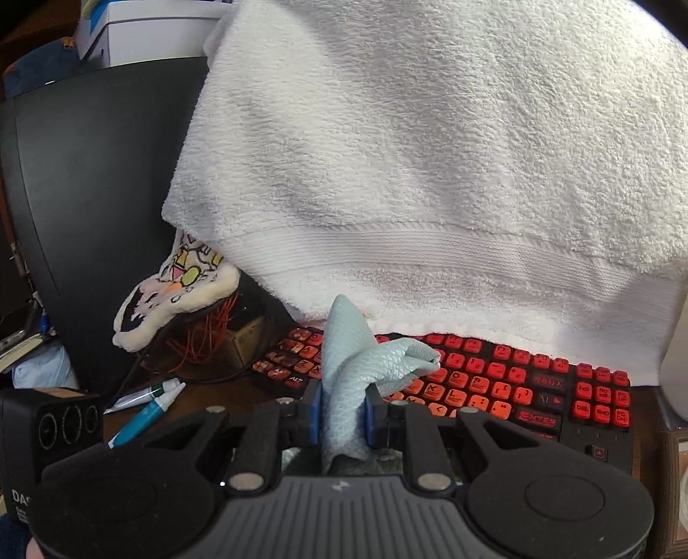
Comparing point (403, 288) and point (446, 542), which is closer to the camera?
point (446, 542)

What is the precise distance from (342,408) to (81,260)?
0.338 meters

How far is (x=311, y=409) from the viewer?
4.15 inches

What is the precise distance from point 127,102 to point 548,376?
518 mm

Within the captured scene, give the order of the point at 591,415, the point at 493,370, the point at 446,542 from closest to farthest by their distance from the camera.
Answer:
the point at 446,542
the point at 591,415
the point at 493,370

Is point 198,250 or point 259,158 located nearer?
point 259,158

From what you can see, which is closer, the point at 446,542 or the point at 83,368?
the point at 446,542

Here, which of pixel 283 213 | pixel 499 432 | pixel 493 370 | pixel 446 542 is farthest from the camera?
pixel 283 213

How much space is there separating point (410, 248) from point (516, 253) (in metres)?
0.093

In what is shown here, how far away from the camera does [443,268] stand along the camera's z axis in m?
0.271

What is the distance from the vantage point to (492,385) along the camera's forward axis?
0.224 metres

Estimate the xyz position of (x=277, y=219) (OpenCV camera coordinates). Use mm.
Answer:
(-57, -83, 275)

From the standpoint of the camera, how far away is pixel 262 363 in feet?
1.003

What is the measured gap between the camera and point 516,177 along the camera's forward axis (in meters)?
0.206

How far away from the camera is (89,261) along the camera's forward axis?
27.5cm

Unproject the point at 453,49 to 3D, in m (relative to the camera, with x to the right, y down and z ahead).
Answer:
(0.080, -0.189, 0.161)

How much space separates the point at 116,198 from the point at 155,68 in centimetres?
18.0

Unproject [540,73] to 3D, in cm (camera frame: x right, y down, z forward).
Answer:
(14.1, -16.9, 14.5)

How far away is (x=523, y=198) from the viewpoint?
21.4 centimetres

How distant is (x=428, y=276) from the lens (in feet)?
0.912

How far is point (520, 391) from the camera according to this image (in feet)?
0.691

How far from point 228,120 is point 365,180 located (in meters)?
0.132

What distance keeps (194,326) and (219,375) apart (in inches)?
2.60
